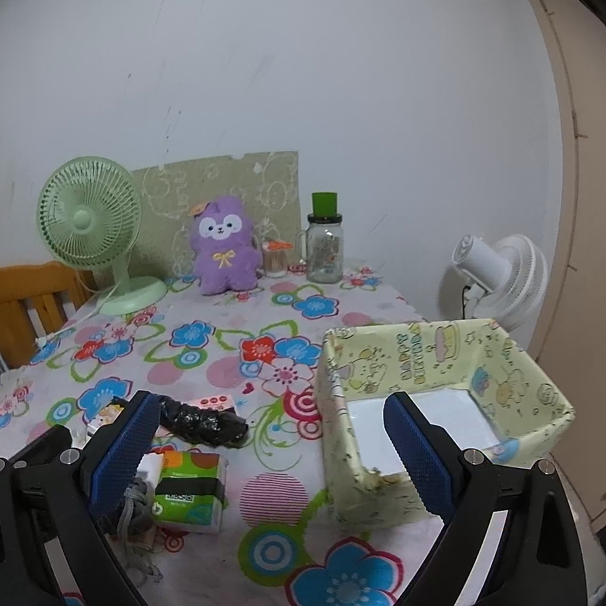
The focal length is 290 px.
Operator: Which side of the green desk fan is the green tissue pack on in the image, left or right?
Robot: Right.
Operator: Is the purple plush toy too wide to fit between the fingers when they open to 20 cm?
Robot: No.
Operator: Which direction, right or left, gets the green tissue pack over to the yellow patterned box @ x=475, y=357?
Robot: Right.
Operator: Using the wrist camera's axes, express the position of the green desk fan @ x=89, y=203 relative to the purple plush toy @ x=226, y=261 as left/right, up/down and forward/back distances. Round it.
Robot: 22 cm to the left, 8 cm up and 17 cm back.
